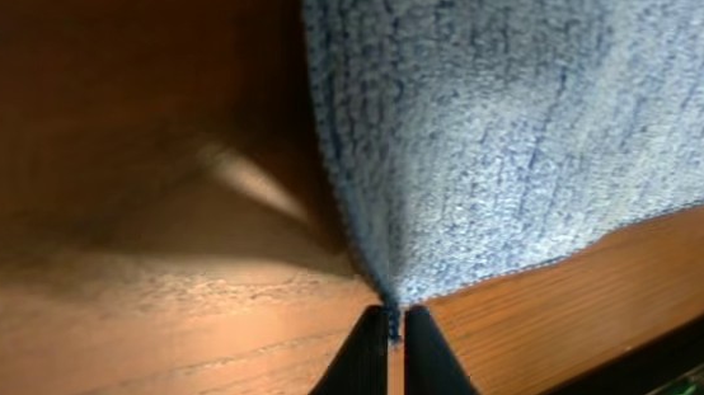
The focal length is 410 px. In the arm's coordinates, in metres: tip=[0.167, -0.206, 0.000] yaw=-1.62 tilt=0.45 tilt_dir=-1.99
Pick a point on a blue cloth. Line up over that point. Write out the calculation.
Blue cloth: pixel (554, 84)
Where the gripper would land: (372, 295)
Offset right in the picture ≈ 0.041 m
Offset up in the picture ≈ 0.050 m
Picture right, in the arm's axes = (cos(yaw), sin(yaw)) = (cos(-1.62), sin(-1.62)) = (-0.049, -0.999)
Picture up, in the arm's axes = (-sin(yaw), cos(yaw)) = (0.999, -0.049)
Move = offset right * picture right + offset up * picture up = 0.041 * (-0.049, -0.999) + 0.050 * (0.999, -0.049) = (0.048, -0.043) m
Target = tip + move = (0.167, -0.206) + (0.048, -0.043) = (0.215, -0.249) m
Distance to move = sqrt(0.048^2 + (-0.043)^2) = 0.064 m
Lined up before moving (within 0.02 m)? 0.064 >= 0.02, so no
